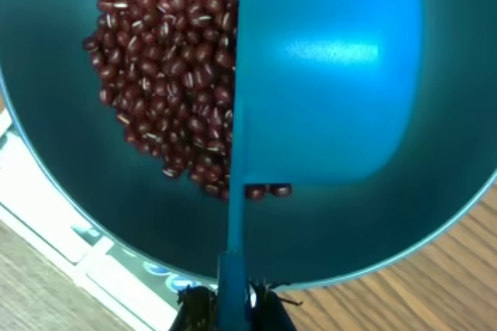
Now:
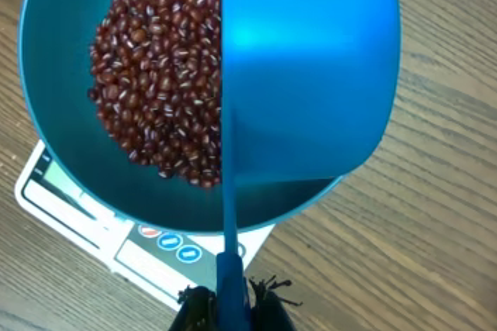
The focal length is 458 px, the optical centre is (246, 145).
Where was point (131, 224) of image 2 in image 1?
[112, 243]
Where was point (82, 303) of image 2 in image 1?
[35, 317]
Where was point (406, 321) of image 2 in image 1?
out of view
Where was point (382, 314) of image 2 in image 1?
out of view
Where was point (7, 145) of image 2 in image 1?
out of view
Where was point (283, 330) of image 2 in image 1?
on the gripper
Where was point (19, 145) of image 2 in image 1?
out of view
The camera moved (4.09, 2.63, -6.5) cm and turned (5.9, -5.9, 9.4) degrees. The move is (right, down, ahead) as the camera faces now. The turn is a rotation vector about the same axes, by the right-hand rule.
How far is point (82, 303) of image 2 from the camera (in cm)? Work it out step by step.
Same point in image 1: (35, 317)
Lens distortion: small
Corrected for the turn = (35, 317) rotated by (-5.9, 5.9, -9.4) degrees = (116, 394)
Disparity in y = 394 - 303 = 91 px
Pixels from centre = 394 - 145 = 249 px
Depth = (focal length * move down - pixels from centre * move ahead) / disparity = (458 * 2.63 - 249 * (-6.5)) / 91 = (1204.54 - (-1618.5)) / 91 = 2823.04 / 91 = 31.0 cm
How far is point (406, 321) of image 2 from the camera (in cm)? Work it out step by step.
Same point in image 1: out of view, so can't triangulate
Estimated depth: about 29.9 cm
